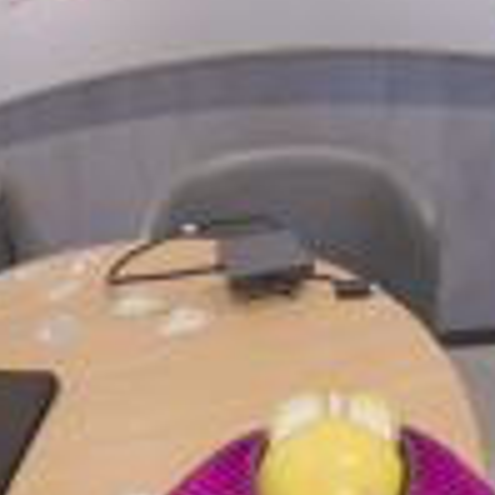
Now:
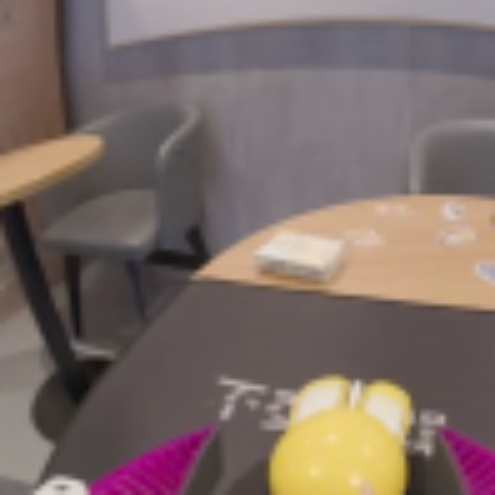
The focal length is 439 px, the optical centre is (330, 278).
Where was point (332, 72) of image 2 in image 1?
[111, 127]
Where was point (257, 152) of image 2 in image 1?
[57, 218]
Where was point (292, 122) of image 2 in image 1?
[82, 184]
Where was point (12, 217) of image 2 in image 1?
out of view
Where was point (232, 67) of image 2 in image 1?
[27, 136]
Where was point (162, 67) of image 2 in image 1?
out of view
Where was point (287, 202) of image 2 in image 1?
hidden
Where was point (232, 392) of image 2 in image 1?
out of view
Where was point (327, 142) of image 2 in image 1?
[116, 199]
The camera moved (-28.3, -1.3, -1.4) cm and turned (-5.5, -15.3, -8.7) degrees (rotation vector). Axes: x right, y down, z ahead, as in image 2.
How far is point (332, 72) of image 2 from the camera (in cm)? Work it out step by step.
Same point in image 1: (111, 127)
Lens distortion: too large to triangulate
Estimated depth ≈ 131.4 cm
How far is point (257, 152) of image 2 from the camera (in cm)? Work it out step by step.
Same point in image 1: (57, 218)
Lens distortion: too large to triangulate
Estimated depth ≈ 155.1 cm
